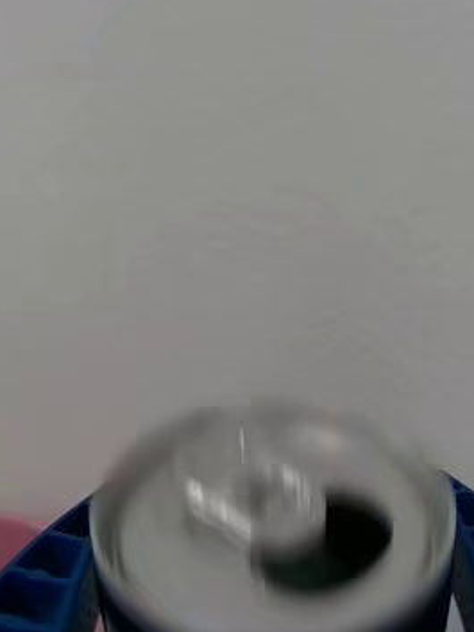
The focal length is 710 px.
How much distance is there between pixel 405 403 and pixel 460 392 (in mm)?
19

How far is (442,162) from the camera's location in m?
0.192

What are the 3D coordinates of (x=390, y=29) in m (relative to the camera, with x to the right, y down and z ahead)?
(0.042, -0.079, 0.189)

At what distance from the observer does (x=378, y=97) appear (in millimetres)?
197

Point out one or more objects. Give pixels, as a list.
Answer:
- can (270,613)

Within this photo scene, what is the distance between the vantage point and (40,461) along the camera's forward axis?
0.336 meters

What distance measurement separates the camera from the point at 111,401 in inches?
11.58

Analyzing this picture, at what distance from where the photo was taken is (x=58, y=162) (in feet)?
0.883

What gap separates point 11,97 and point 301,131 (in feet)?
0.410

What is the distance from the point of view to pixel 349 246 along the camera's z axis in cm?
21.4

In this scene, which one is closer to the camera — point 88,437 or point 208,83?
point 208,83

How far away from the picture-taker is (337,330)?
22.4 centimetres

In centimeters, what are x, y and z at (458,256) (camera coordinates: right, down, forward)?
(6.3, -1.7, 19.6)

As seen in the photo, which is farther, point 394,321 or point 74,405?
point 74,405

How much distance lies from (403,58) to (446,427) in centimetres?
10.9

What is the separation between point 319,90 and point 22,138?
128 mm

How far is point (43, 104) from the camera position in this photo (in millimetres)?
264
